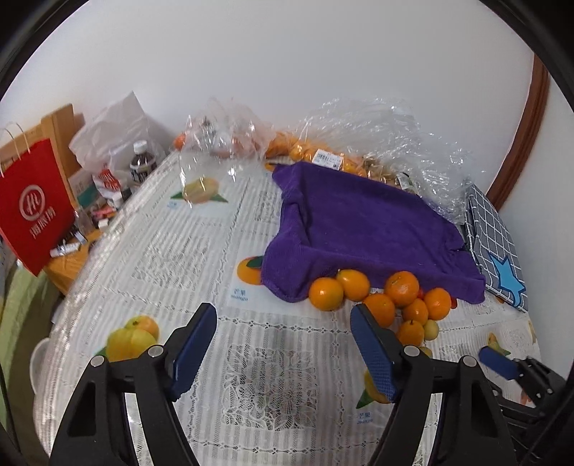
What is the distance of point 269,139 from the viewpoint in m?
0.39

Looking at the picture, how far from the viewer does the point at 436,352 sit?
0.664 feet

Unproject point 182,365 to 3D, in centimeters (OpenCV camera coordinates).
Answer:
(-3.6, 4.1, 6.5)

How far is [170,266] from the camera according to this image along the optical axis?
220 mm

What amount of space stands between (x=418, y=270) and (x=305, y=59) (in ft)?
1.57

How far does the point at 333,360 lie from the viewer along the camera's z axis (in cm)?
18.6

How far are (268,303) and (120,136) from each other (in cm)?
46.3

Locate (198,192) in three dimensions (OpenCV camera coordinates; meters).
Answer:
(-0.124, -0.082, 0.296)

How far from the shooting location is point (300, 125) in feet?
1.38

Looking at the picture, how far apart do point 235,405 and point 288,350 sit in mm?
71

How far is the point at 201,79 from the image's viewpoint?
0.39 metres

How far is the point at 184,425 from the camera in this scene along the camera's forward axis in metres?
0.12

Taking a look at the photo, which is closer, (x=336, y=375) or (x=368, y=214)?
(x=336, y=375)

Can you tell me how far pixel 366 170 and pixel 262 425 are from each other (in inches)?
18.67

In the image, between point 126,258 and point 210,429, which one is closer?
point 210,429

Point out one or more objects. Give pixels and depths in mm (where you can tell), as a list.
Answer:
- purple towel (359,222): 331 mm
- red paper bag (34,204)
- blue star (507,277)
- dark bottle (141,162): 350 mm

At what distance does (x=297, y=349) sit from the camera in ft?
0.62

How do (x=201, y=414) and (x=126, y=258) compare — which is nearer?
(x=201, y=414)
